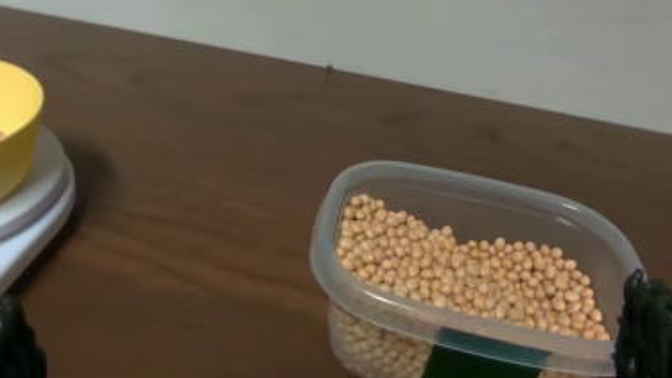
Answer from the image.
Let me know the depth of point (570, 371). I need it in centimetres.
24.5 cm
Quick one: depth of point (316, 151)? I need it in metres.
0.478 m
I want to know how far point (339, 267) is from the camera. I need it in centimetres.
25.9 cm
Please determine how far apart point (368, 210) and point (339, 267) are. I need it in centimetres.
6.7 cm
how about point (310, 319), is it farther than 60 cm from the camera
No
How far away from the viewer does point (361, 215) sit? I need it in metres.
0.313 m
